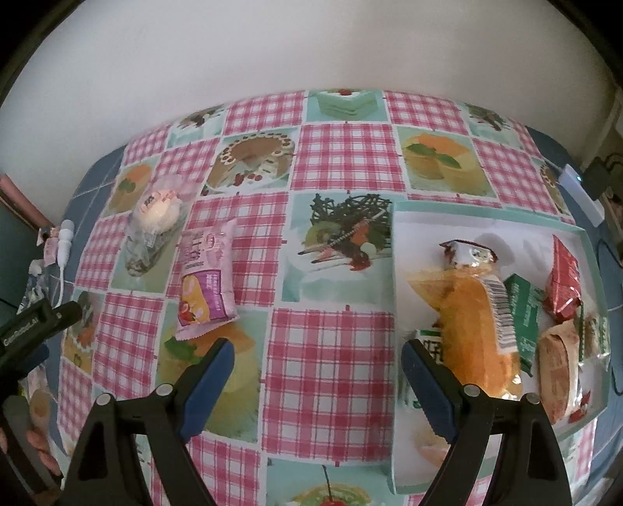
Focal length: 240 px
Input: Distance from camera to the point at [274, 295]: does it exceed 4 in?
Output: yes
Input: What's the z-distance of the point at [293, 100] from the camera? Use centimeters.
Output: 29.1
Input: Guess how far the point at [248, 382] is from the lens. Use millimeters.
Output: 175
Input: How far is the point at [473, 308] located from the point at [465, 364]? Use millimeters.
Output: 29
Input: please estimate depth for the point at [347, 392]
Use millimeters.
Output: 164
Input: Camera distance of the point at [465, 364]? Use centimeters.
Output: 10.0
